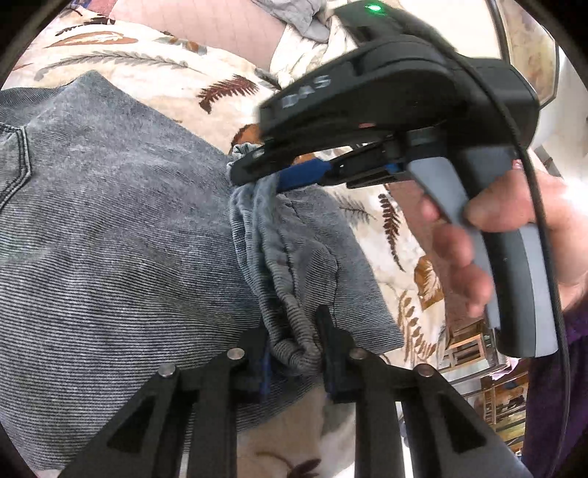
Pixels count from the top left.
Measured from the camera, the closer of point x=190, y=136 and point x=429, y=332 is point x=190, y=136.
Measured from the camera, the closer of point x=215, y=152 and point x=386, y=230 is point x=215, y=152.
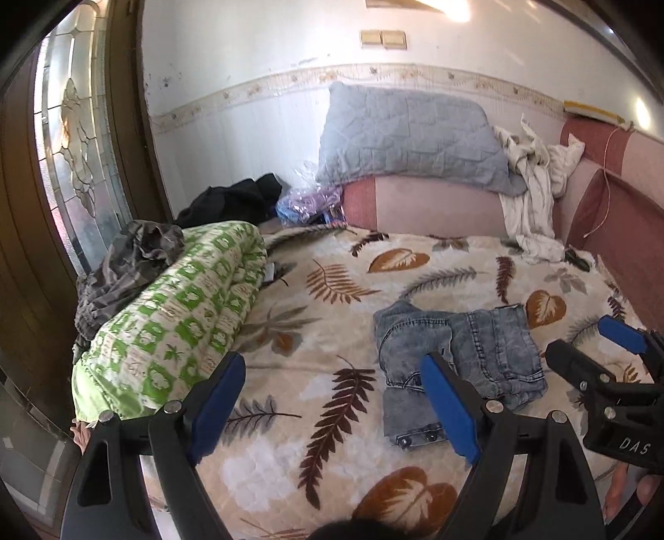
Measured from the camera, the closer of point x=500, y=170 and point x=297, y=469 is point x=297, y=469.
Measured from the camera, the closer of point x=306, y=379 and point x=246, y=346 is point x=306, y=379.
